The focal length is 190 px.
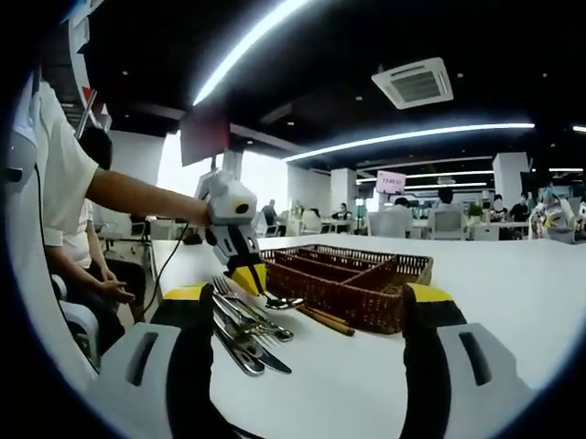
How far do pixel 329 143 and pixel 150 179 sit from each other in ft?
13.896

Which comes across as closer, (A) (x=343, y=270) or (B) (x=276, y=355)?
(B) (x=276, y=355)

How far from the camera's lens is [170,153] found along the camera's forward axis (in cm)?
355.0

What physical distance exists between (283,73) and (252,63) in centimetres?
47.4

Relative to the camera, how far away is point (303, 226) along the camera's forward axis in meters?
4.070

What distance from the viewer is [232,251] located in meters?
0.281

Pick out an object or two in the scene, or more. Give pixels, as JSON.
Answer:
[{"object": "basket", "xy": [348, 275]}]

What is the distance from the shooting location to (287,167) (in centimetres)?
575.8

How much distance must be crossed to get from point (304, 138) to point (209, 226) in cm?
444.0

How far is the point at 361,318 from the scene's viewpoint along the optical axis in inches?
8.10

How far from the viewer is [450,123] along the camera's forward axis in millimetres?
2582

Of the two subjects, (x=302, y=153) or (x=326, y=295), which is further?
(x=302, y=153)

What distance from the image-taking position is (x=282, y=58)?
1.979 m

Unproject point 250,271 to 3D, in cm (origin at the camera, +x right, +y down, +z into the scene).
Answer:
(-7.9, 10.1, 26.9)

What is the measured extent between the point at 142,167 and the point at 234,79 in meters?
2.754

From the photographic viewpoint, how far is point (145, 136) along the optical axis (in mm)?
3100

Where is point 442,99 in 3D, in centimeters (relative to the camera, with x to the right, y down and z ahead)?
(188.1, -140.9, 182.9)

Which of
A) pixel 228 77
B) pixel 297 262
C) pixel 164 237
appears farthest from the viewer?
pixel 228 77
